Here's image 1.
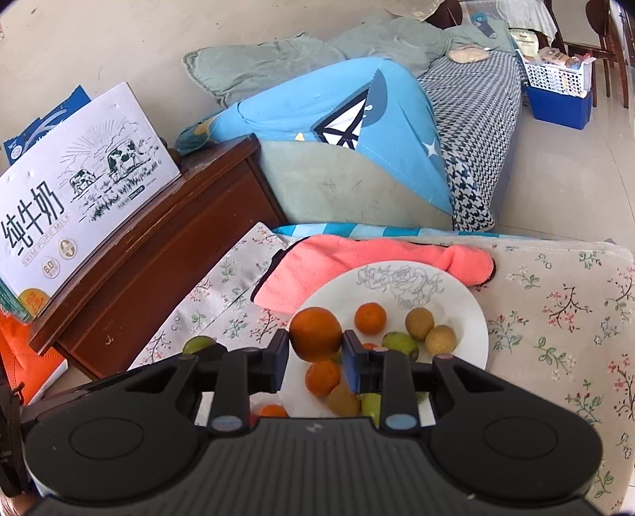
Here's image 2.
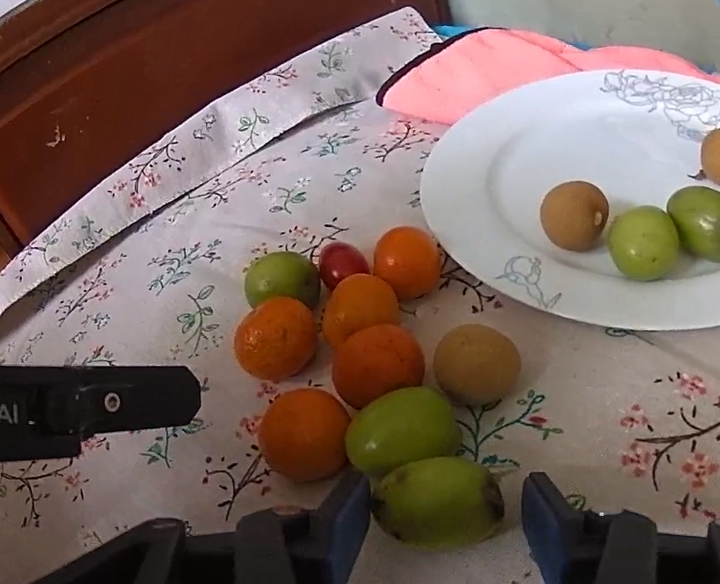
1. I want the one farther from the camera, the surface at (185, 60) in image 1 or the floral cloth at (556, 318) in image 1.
That would be the surface at (185, 60) in image 1.
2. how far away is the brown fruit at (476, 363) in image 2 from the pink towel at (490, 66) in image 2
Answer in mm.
That's roughly 246 mm.
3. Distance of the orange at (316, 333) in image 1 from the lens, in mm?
Maybe 134 mm.
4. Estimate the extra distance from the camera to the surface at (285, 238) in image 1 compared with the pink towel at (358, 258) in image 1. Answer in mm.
Roughly 155 mm.
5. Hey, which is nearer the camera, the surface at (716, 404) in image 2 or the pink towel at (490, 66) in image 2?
The surface at (716, 404) in image 2 sits closer.
